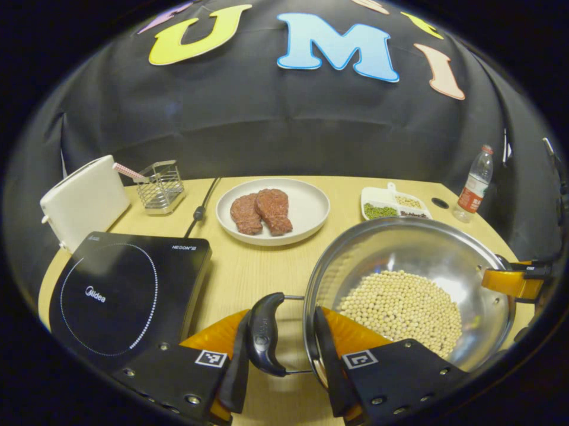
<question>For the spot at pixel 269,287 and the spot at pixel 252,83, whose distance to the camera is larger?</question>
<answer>The spot at pixel 252,83</answer>
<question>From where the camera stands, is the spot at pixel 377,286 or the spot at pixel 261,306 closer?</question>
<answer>The spot at pixel 261,306</answer>
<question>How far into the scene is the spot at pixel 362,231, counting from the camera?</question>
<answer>20.4 centimetres</answer>
